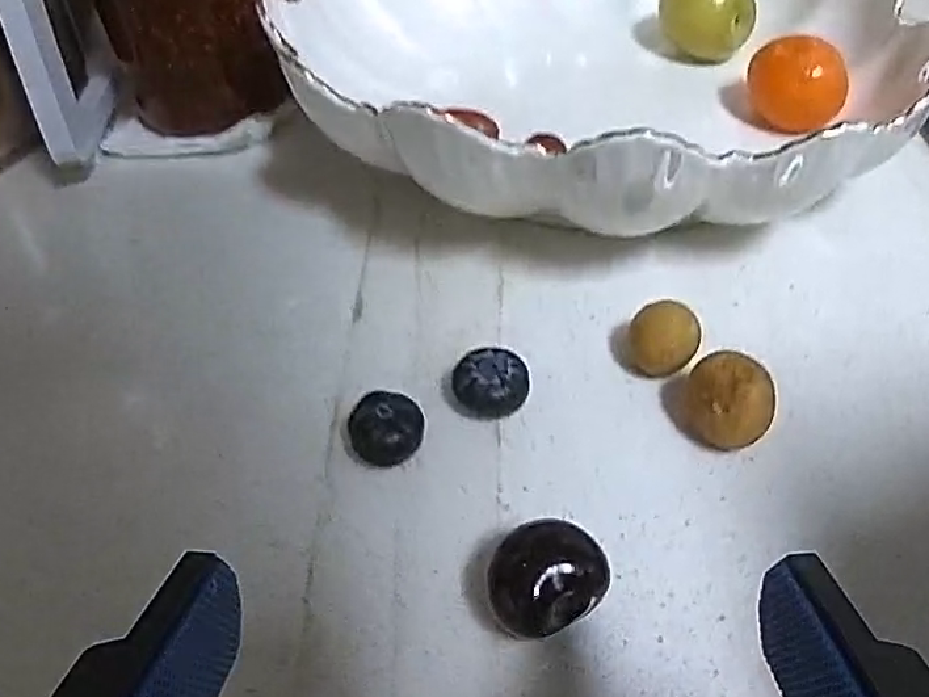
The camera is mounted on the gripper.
Q: If rows were numbered upward starting from the bottom edge, which of the dark plum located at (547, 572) or the green fruit located at (707, 11) would be in a higher-numbered row?
A: the green fruit
Q: If the green fruit located at (707, 11) and the dark plum were slid sideways until both sat on one line of sight from the camera, which would be hidden behind the other, the green fruit located at (707, 11) or the dark plum?
A: the green fruit
Q: Which way in the image would the dark plum need to slide to cover the green fruit located at (707, 11), left or right?
A: right
Q: If the camera were pointing due north, would the green fruit located at (707, 11) be east or west of the dark plum?
A: east
